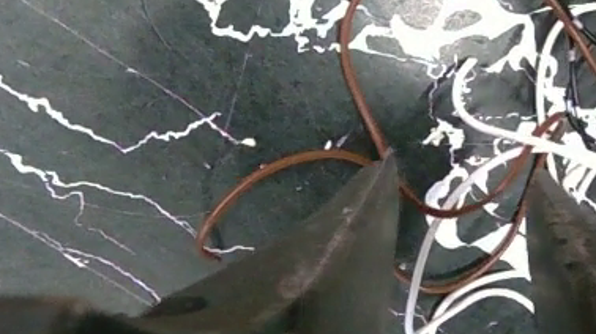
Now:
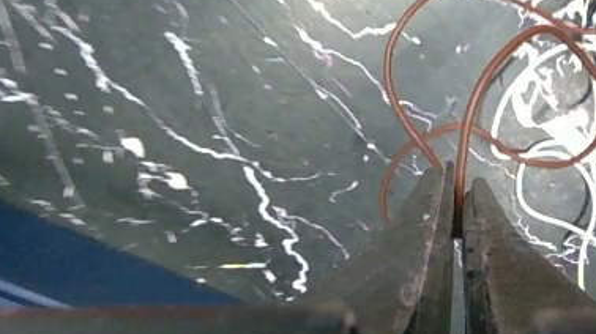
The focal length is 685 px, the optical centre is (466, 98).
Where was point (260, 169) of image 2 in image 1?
out of view
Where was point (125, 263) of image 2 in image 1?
out of view
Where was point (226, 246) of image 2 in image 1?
out of view
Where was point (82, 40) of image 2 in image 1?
out of view
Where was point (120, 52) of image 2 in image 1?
out of view
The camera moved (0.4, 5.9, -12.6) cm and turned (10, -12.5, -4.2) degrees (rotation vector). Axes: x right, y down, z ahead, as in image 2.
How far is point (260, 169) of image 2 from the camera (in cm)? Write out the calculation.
Match in image 1: out of view, so can't triangulate
Estimated depth: about 28.2 cm
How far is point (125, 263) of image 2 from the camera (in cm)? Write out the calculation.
Match in image 1: out of view, so can't triangulate
Estimated depth: about 27.3 cm
